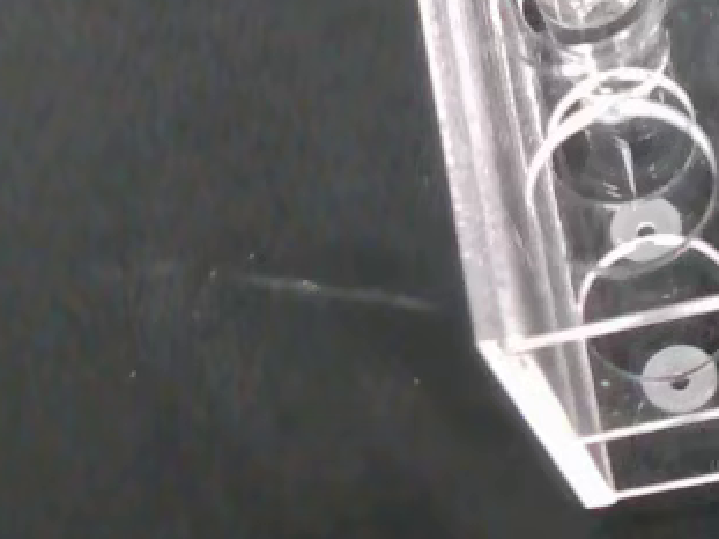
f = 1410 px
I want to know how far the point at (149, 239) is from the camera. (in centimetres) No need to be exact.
26 centimetres
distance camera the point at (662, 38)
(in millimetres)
239 millimetres
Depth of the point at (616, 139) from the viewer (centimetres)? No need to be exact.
24 centimetres
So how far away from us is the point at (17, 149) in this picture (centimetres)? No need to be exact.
27 centimetres
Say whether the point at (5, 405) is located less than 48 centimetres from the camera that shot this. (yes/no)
Yes
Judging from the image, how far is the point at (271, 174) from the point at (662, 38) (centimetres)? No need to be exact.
7 centimetres
